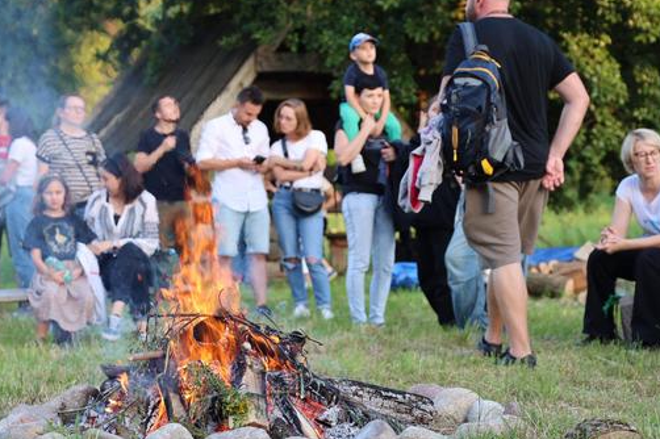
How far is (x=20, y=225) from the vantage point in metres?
12.0

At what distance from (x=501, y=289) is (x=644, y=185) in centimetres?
220

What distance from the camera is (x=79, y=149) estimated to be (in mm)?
11202

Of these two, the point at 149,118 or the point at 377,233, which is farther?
the point at 149,118

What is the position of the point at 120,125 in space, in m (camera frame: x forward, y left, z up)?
(17.37, 3.04, 1.36)

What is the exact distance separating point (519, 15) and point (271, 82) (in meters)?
3.46

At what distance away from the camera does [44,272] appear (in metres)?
9.52

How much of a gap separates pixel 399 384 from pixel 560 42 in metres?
8.87

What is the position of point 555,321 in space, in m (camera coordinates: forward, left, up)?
(10.47, -1.97, -0.89)

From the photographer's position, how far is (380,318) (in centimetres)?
994

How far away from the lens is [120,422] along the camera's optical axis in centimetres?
558

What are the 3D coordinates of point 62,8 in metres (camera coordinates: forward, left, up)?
(17.27, 3.85, 3.04)

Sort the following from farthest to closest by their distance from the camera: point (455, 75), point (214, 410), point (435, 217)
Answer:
point (435, 217) > point (455, 75) > point (214, 410)

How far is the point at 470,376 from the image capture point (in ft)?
23.7

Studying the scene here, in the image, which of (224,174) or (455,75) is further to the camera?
(224,174)

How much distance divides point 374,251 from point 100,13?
9065 millimetres

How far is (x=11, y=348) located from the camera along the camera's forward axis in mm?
8727

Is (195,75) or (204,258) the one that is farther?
(195,75)

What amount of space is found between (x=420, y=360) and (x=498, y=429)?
99.7 inches

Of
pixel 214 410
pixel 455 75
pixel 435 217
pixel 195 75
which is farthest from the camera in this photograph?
pixel 195 75

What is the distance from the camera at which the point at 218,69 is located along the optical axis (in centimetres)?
1585

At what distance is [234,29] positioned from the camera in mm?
16140

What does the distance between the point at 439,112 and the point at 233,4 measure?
30.7 feet
